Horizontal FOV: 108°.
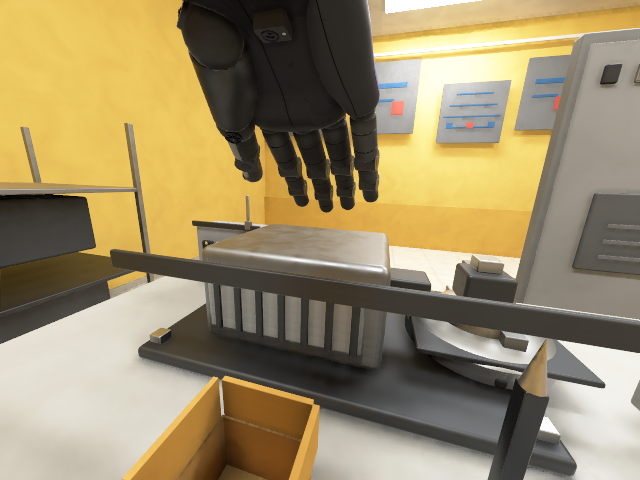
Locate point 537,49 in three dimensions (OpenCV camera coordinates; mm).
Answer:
(3545, -3105, 3828)

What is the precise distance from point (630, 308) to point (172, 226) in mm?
4177

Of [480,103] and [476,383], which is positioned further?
[480,103]

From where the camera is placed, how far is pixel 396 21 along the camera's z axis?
3959mm

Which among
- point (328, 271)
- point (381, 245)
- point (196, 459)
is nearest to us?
point (196, 459)

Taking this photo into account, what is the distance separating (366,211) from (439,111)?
225.8cm

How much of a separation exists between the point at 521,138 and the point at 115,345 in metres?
5.76

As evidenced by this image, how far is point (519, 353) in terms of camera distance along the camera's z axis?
0.47 metres

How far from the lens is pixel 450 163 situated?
177.05 inches

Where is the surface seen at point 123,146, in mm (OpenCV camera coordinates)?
(-2106, -1002, 2517)

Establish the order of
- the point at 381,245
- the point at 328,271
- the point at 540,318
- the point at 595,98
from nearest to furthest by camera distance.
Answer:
the point at 540,318 < the point at 328,271 < the point at 381,245 < the point at 595,98

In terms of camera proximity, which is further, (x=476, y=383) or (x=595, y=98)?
(x=595, y=98)

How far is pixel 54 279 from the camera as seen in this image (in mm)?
1245

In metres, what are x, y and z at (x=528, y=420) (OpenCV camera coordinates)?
(0.202, 0.175, 0.228)

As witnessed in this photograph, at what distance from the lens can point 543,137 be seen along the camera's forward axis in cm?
405.2

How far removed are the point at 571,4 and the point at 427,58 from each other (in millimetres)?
1945

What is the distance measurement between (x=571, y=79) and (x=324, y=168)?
5.164 feet

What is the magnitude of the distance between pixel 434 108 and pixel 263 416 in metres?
5.34

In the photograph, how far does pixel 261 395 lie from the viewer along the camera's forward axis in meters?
0.30

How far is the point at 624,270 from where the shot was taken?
1.19 metres

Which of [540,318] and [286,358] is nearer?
[540,318]

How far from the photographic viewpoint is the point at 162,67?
2.85 metres

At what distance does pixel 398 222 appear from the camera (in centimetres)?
491.8
